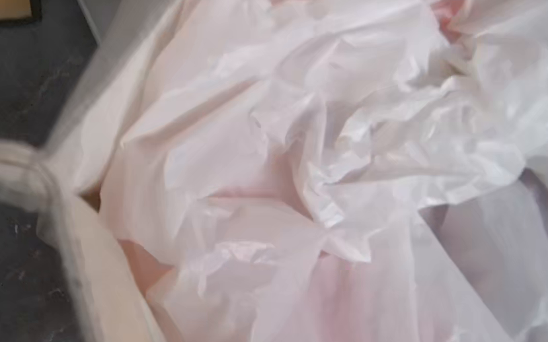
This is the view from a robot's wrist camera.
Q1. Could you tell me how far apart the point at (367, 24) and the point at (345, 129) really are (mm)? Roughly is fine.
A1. Around 33 millimetres

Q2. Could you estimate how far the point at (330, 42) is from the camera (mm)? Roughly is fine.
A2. Around 152 millimetres

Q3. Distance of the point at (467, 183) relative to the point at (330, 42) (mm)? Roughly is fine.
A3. Around 60 millimetres

